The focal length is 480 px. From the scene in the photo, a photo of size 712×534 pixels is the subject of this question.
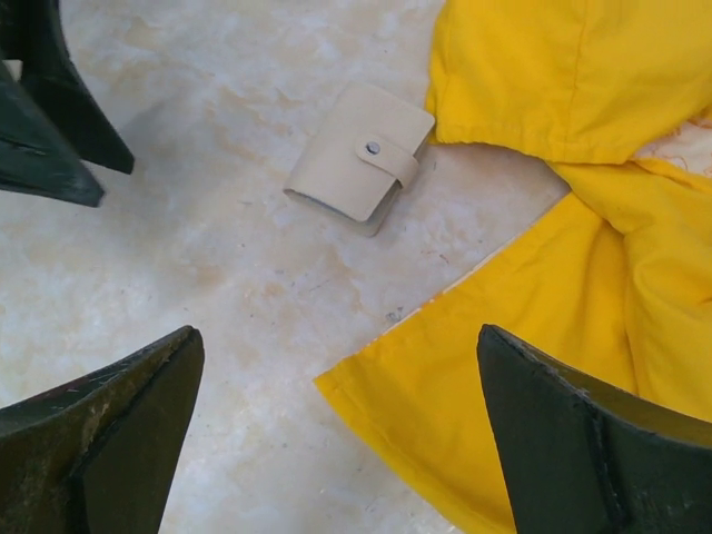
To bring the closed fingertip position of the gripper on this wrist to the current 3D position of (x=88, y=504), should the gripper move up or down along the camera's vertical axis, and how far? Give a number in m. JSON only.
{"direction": "down", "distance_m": 0.019}

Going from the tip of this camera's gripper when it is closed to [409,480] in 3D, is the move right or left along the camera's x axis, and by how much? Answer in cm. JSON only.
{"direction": "right", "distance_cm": 3.6}

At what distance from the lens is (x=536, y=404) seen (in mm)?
104

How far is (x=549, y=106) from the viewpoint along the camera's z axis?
324 millimetres

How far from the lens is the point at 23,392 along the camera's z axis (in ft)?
1.089

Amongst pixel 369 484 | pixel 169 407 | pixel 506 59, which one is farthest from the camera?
pixel 506 59

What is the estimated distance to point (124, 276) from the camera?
352 millimetres

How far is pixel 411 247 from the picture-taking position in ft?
1.139

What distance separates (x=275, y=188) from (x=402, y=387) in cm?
17.3

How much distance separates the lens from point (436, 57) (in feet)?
1.212

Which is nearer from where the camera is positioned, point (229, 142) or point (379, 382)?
point (379, 382)

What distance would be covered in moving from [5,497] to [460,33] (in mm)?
362

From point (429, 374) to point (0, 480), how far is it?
0.274 metres

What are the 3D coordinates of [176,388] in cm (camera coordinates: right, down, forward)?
(-4.6, 3.1, 12.2)

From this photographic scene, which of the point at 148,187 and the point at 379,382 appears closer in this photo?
the point at 379,382

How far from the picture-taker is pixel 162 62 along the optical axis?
40.3 cm

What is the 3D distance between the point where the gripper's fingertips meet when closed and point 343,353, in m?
0.183

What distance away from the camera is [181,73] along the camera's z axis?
1.309 feet

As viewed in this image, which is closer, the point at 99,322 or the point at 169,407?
the point at 169,407

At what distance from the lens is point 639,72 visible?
305 millimetres

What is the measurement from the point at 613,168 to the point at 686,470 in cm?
31.0

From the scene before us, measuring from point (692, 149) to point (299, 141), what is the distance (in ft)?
0.932

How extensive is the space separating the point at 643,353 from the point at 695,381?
0.032 m

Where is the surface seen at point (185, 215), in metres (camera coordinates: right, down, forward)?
(-0.129, -0.039, 0.363)

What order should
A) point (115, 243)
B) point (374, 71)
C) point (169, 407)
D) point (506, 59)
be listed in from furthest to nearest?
point (374, 71) > point (115, 243) > point (506, 59) > point (169, 407)

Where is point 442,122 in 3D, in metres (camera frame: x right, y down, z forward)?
(0.062, -0.103, 0.346)

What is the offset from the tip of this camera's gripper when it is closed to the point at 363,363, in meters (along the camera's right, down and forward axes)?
(0.010, 0.042, 0.168)
